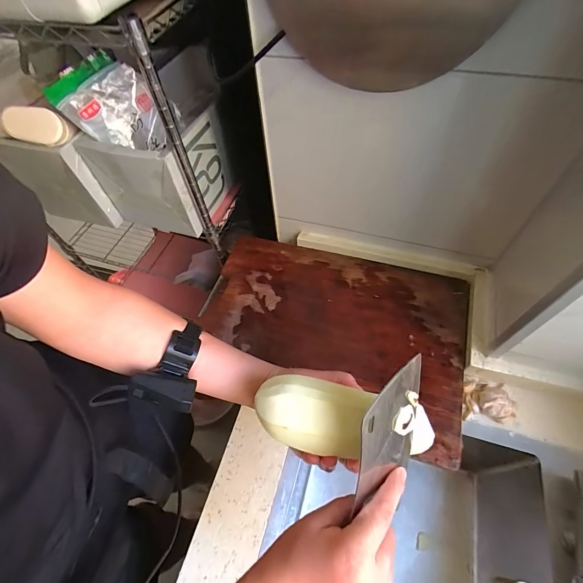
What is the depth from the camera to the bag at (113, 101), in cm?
52.1
